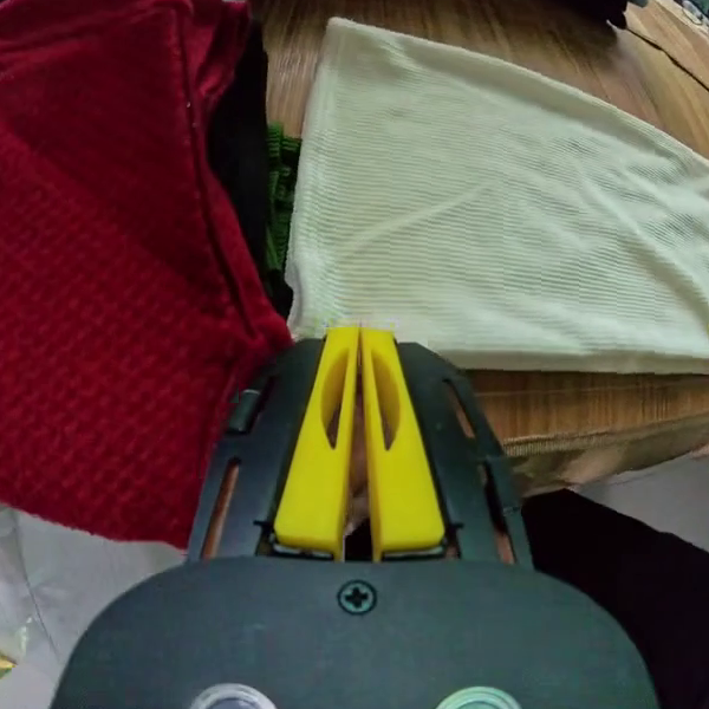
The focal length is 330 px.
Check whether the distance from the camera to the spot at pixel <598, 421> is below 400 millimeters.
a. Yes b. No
a. Yes
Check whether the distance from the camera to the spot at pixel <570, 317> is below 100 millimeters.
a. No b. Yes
a. No
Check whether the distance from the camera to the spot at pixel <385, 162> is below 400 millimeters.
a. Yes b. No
a. Yes
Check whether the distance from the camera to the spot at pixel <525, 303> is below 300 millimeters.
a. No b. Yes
b. Yes
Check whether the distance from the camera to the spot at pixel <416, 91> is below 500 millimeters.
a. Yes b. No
a. Yes
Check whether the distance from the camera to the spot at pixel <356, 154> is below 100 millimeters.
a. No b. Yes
a. No
